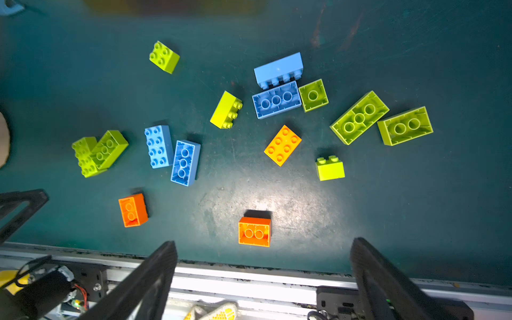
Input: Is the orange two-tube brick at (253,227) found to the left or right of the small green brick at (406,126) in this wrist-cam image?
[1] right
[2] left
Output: [2] left
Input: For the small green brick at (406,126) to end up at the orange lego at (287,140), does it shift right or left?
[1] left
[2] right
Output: [1] left
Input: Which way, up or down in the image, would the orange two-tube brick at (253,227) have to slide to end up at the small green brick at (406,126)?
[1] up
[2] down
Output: [1] up
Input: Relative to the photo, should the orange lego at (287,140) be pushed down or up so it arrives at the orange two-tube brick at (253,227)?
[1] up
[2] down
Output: [2] down
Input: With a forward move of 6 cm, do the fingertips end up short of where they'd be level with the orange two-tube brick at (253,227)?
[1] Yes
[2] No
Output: [1] Yes
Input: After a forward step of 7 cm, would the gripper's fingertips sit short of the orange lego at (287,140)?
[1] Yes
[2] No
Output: [1] Yes
